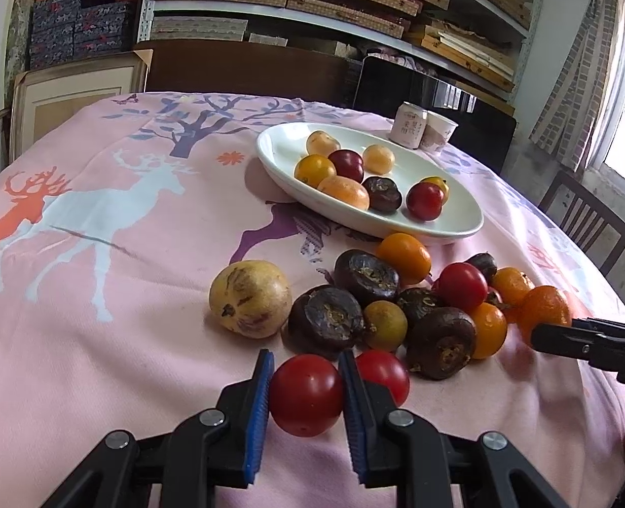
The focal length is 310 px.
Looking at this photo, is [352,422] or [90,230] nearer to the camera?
[352,422]

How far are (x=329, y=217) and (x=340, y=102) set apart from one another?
119.9cm

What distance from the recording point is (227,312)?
0.465 feet

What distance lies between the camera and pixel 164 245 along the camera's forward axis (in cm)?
19.4

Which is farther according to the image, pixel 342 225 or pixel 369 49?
pixel 369 49

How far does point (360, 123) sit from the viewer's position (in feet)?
2.12

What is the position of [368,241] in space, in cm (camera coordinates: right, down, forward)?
(4.6, -1.1, 25.3)

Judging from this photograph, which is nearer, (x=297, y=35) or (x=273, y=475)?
(x=273, y=475)

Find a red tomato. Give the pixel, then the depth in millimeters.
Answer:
[307, 395], 97 millimeters

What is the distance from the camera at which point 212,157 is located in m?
0.33

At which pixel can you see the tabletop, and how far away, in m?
(107,355), 0.115 m

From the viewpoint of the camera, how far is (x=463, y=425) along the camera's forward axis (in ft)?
0.43

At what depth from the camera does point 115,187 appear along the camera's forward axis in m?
0.23

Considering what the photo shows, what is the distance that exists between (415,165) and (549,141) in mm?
1425

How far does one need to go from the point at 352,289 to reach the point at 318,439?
0.301 feet

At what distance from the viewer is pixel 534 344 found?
0.513 feet

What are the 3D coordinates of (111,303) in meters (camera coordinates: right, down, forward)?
(-0.107, 0.024, 0.139)

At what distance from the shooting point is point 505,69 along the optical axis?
1.26 metres

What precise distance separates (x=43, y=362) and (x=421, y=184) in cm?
32.4
